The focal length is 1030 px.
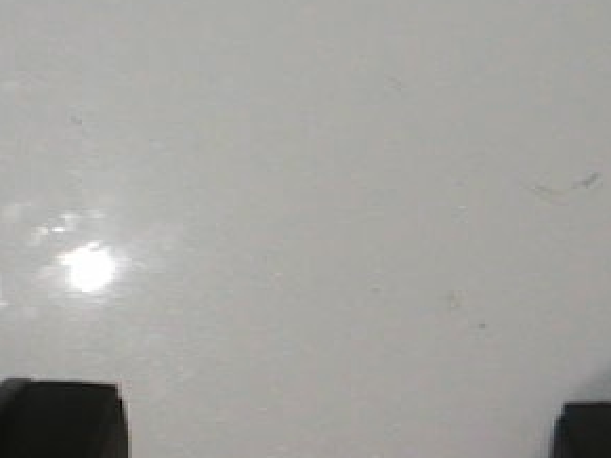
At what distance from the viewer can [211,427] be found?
45.6 cm

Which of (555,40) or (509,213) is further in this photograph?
(555,40)

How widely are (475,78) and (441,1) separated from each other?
1.93 inches

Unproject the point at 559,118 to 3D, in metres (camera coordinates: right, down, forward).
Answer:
(0.125, -0.054, 0.501)

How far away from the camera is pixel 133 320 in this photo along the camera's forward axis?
0.48 m

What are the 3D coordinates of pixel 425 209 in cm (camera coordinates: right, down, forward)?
(5.7, -1.0, 48.8)

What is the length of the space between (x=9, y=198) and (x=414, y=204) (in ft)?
0.64

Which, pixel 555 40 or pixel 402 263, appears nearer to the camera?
pixel 402 263

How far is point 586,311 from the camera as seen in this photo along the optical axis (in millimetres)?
463

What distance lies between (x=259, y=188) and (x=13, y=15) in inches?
6.49

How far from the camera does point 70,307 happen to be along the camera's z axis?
0.48 metres

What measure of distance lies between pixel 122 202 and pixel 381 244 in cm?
12.6

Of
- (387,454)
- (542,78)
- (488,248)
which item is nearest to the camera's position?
(387,454)

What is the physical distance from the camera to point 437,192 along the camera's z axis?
0.49 m

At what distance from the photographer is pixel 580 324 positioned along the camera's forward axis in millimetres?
461

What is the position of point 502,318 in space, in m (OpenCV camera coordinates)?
(0.090, 0.041, 0.465)

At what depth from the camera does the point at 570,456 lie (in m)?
0.10

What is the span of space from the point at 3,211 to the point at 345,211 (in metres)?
0.17

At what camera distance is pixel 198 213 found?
49.5 centimetres

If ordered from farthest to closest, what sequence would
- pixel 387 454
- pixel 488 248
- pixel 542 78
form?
pixel 542 78 > pixel 488 248 > pixel 387 454

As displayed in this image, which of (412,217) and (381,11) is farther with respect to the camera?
(381,11)

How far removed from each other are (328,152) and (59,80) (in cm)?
14.3

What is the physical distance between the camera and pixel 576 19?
0.52 m
